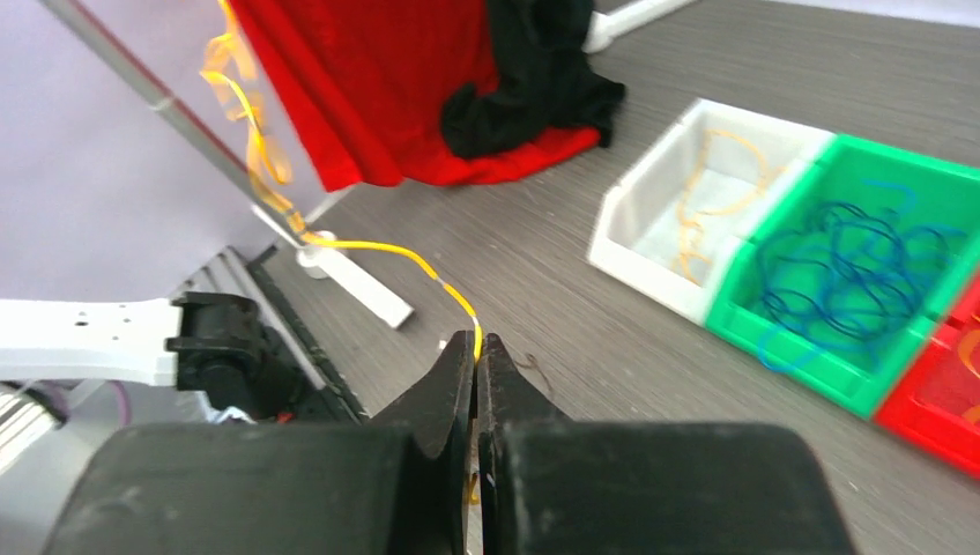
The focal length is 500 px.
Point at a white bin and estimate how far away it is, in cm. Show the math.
Location: (761, 150)
Opposite edges: (634, 287), (756, 113)
Apparent span = sqrt((756 - 634)^2 + (287 - 113)^2) = 213 px
True span: about 18.5 cm
Depth = focal length * true span / apparent span = 500 * 18.5 / 213 = 43.4 cm
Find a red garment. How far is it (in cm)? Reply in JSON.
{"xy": [365, 60], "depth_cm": 49.1}
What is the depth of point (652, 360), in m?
0.425
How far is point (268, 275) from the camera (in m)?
0.692
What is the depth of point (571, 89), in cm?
59.9
